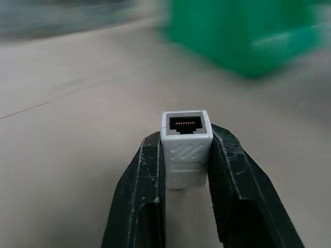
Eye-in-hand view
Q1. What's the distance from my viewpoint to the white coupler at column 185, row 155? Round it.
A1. ~8 centimeters.

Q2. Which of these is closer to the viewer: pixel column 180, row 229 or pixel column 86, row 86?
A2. Pixel column 180, row 229.

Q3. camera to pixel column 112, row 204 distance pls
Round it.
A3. ~6 centimeters.

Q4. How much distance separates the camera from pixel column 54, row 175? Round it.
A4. ~11 centimeters.

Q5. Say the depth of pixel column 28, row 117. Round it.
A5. ~15 centimeters.

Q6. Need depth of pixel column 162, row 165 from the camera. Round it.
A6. ~7 centimeters.

